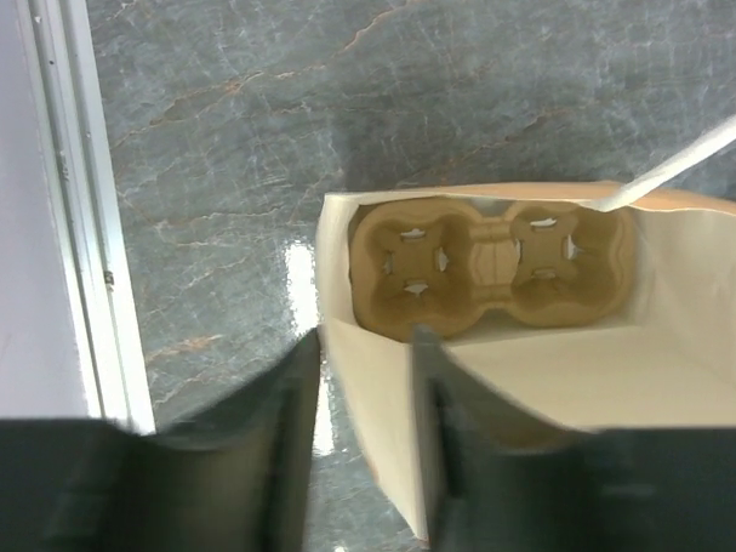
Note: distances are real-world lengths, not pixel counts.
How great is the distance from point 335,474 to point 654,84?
43.3 cm

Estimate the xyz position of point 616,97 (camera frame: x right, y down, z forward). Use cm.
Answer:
(20.6, -14.7, 38.9)

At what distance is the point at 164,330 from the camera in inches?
15.69

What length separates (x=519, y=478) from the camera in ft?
0.151

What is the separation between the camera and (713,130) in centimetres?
39.7

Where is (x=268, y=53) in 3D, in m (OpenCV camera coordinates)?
(-0.077, -0.173, 0.368)

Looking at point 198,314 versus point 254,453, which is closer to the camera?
point 254,453

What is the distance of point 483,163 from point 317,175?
5.39 inches

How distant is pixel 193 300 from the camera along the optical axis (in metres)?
0.396

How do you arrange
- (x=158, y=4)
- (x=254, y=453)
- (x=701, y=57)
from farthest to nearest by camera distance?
(x=701, y=57)
(x=158, y=4)
(x=254, y=453)

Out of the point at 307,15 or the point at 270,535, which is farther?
the point at 307,15

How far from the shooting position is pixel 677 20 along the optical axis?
38.1cm

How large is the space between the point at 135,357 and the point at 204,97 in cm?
22.3

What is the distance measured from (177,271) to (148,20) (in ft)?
0.637

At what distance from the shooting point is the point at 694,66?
38.8 cm

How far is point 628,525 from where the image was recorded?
3.3 cm

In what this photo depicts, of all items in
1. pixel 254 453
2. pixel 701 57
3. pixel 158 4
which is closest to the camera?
pixel 254 453

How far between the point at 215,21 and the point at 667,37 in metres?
0.363

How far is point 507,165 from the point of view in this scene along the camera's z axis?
393 mm

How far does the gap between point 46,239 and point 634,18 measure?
52.3cm

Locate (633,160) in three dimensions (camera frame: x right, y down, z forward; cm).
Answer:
(22.5, -9.7, 39.8)

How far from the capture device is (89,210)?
38.6 cm
